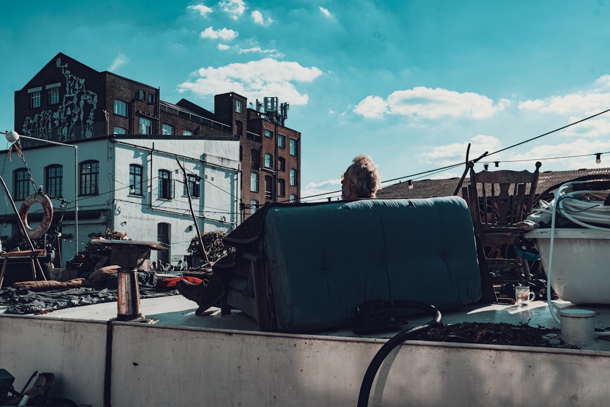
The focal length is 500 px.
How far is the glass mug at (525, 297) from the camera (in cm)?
419.1
